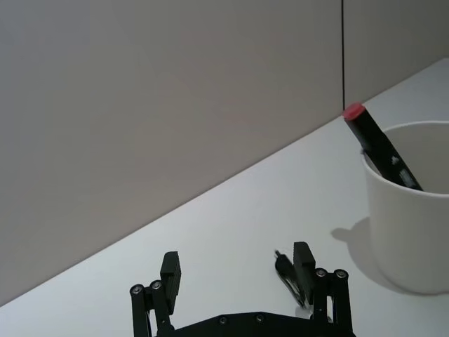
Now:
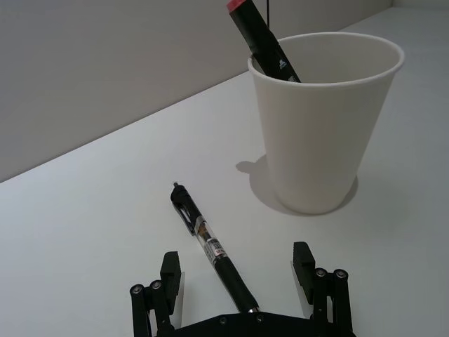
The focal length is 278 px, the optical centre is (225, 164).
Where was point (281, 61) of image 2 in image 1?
[393, 157]
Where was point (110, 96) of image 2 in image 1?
[208, 162]
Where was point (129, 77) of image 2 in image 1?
[224, 145]
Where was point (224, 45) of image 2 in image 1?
[306, 106]
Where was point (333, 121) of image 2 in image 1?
out of view
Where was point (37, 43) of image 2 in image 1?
[159, 128]
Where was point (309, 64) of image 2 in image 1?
[413, 148]
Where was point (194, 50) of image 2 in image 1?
[279, 115]
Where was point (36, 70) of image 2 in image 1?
[156, 149]
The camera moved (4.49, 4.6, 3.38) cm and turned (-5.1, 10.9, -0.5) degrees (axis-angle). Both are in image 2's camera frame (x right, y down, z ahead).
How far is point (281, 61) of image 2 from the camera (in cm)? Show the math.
Match in image 1: (393, 157)
Lens distortion: small
With the camera's turn undone = (393, 157) rotated by (5.1, -10.9, 0.5) degrees = (328, 135)
Disparity in y = 135 − 61 = 74 px
Pixels from centre = 135 − 164 = -29 px
Depth = (focal length × move down − pixels from centre × move ahead) / disparity = (278 × 4.6 − (-29) × 3.38) / 74 = (1278.8 − (-98.02)) / 74 = 1376.82 / 74 = 18.6 cm
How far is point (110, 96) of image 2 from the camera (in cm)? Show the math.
Match in image 1: (208, 162)
Lens distortion: small
With the camera's turn undone = (208, 162) rotated by (5.1, -10.9, 0.5) degrees = (154, 136)
Disparity in x = 154 − 110 = 44 px
Pixels from centre = 154 − 225 = -71 px
Depth = (focal length × move right − pixels from centre × move ahead) / disparity = (278 × 4.49 − (-71) × 3.38) / 44 = (1248.22 − (-239.98)) / 44 = 1488.2 / 44 = 33.8 cm
